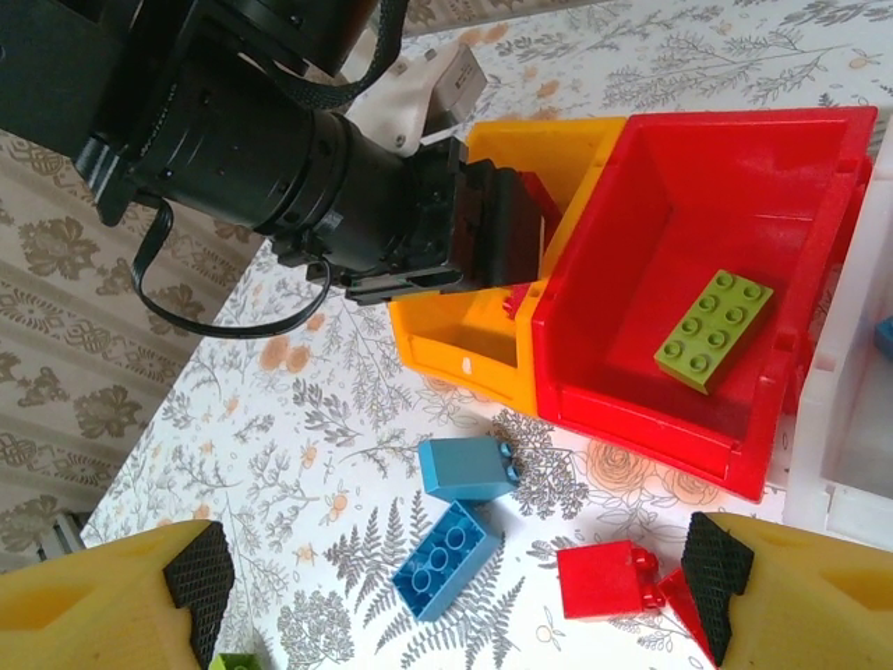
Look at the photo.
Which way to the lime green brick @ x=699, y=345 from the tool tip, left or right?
right
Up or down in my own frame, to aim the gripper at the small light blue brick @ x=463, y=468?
down
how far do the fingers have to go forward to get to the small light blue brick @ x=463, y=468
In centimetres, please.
18.9 cm
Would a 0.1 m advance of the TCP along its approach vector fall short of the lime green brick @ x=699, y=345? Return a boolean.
true
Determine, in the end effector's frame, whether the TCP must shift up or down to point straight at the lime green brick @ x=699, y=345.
down
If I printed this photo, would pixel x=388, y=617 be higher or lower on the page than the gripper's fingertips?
lower
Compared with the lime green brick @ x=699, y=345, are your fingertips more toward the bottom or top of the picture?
bottom
